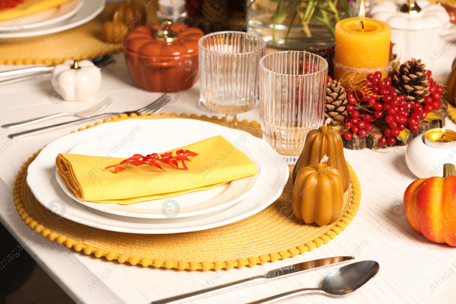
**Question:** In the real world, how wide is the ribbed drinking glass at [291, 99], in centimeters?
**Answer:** 7.1 cm.

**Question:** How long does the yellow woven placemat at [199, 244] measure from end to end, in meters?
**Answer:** 0.310 m.

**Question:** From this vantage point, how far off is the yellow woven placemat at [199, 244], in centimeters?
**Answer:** 65.7 cm.

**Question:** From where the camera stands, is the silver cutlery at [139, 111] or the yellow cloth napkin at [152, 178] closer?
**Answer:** The yellow cloth napkin.

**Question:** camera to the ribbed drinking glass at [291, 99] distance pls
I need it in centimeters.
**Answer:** 73.3 cm.

